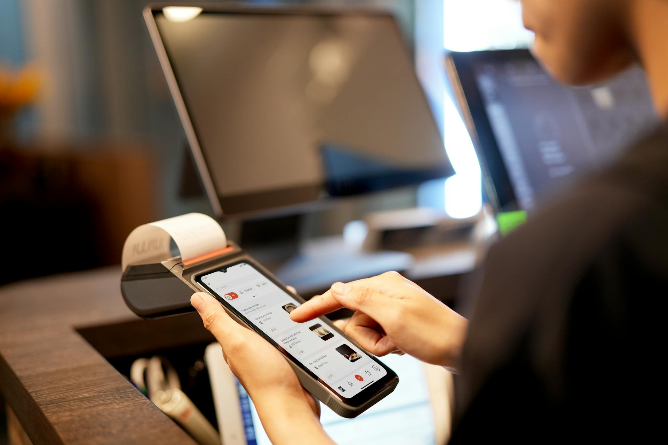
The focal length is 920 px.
How far back from the lens is the curled receipt paper?
=> roughly 26.5 inches
In this picture, how far from the camera is the computer monitor located at [296, 104]?
=> roughly 38.2 inches
